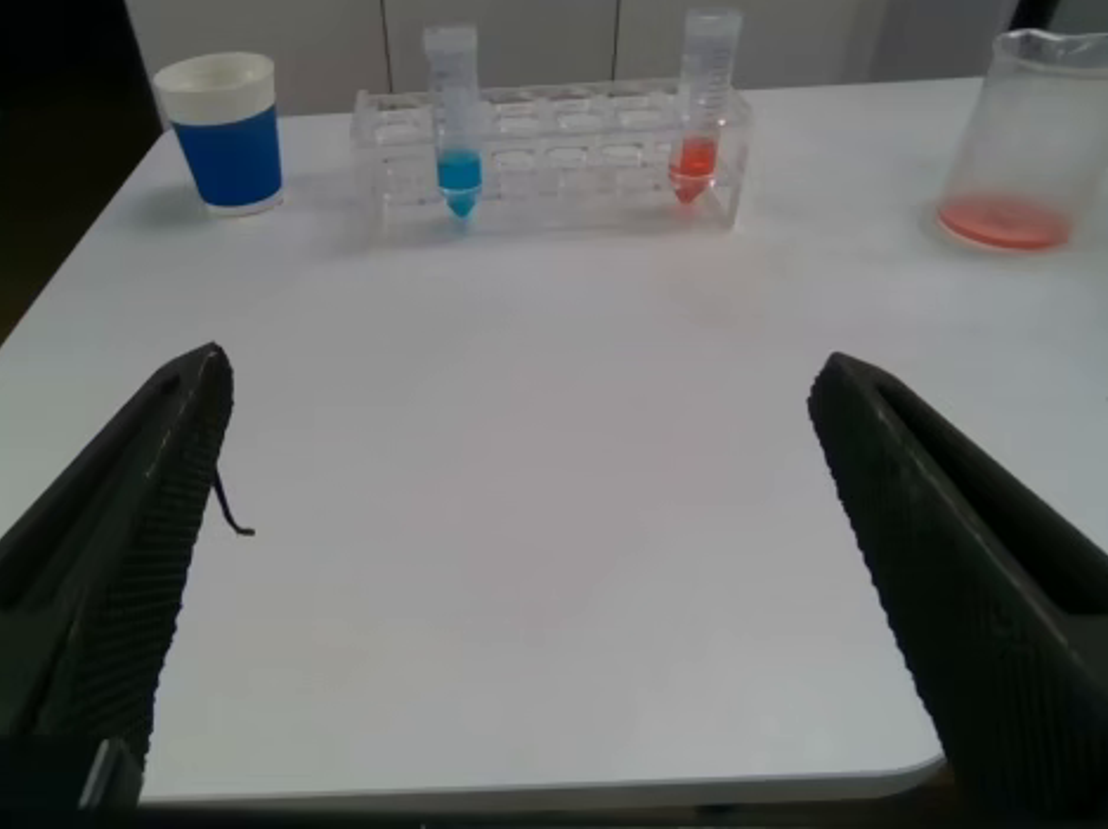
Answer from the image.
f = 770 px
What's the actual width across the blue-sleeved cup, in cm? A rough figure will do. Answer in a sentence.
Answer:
The real width of the blue-sleeved cup is roughly 6 cm.
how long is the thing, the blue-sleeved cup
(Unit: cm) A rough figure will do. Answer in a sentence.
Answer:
The overall length of the blue-sleeved cup works out to 11 cm.
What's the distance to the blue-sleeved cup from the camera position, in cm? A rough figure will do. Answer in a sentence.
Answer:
Measured from the camera, the blue-sleeved cup is 52 cm away.
